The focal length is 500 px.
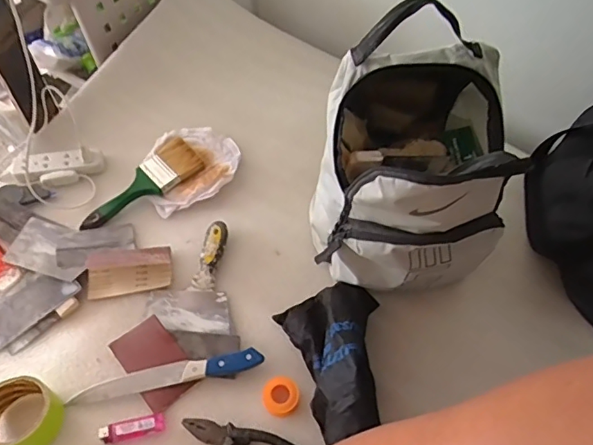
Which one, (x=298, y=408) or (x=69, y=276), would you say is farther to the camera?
(x=69, y=276)

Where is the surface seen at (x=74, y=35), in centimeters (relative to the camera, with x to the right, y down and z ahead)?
(-48.8, -41.1, 113.2)

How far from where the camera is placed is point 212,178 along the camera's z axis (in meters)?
0.853

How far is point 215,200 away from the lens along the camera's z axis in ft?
2.834

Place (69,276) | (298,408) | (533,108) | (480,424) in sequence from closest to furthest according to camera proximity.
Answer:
1. (480,424)
2. (298,408)
3. (69,276)
4. (533,108)

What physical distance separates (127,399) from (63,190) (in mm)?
393

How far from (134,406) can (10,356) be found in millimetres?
200

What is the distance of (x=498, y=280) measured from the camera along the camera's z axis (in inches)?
30.14

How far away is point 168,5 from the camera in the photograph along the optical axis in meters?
1.078

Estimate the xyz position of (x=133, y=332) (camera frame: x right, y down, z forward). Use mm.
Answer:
(-232, 157, 715)

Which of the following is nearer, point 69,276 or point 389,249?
point 389,249

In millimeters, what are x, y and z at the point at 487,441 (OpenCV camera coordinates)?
(65, 75, 168)

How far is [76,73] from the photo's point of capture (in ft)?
3.644

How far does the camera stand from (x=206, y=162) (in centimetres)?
88.0

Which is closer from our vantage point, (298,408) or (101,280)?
(298,408)

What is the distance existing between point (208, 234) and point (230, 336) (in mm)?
171

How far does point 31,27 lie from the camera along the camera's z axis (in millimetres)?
1173

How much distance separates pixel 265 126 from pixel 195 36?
26.9 cm

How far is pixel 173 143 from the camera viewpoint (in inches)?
34.97

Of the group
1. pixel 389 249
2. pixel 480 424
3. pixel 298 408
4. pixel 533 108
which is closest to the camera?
pixel 480 424

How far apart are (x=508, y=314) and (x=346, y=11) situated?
2.504ft

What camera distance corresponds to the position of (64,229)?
2.718 feet

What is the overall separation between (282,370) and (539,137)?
33.02 inches
